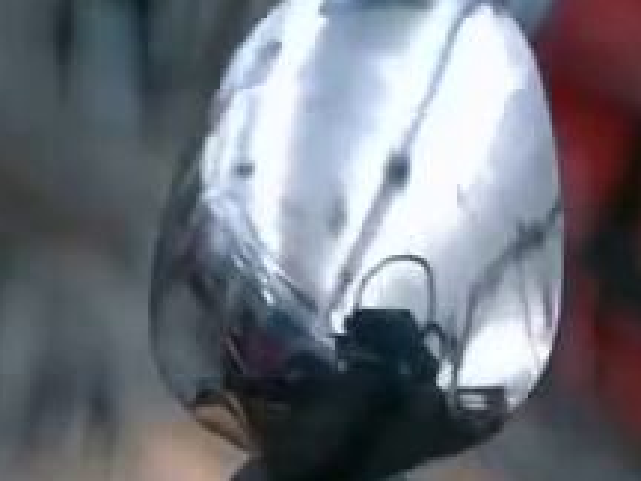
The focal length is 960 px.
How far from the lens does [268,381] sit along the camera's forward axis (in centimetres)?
9.5

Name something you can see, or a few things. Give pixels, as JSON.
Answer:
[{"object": "shiny spoon", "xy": [366, 173]}]

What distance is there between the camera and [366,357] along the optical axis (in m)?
0.094

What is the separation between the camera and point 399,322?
0.097m

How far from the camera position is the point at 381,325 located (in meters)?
0.096
